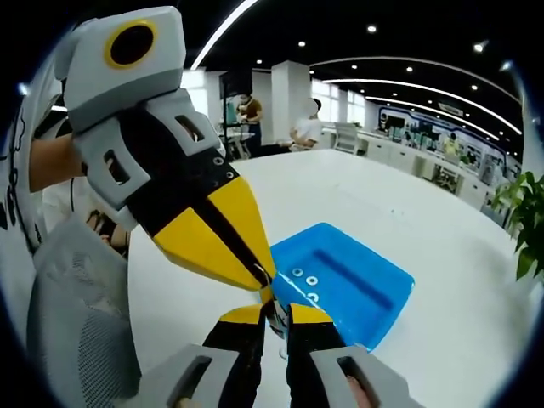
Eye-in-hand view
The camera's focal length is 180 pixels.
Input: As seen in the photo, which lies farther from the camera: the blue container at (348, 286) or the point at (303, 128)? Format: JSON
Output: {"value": "point at (303, 128)"}
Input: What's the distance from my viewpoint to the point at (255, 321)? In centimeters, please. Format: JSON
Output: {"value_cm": 7.7}
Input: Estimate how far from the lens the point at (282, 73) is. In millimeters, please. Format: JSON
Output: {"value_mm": 2687}
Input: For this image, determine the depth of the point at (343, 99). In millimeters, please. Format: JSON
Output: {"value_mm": 4186}
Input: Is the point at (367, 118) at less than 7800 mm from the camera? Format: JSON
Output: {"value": true}
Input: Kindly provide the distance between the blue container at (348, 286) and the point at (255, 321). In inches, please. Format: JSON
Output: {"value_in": 7.5}
